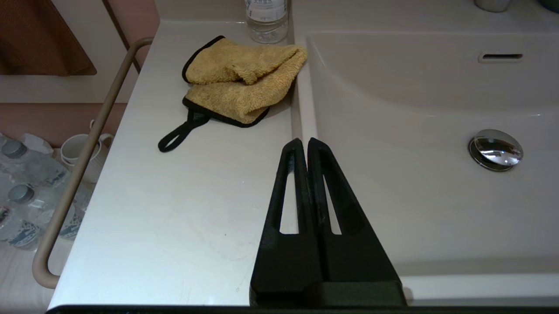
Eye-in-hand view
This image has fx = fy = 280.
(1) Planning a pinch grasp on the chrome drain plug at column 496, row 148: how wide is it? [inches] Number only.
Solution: 2.6
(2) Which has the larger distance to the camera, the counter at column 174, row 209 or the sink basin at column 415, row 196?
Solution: sink basin
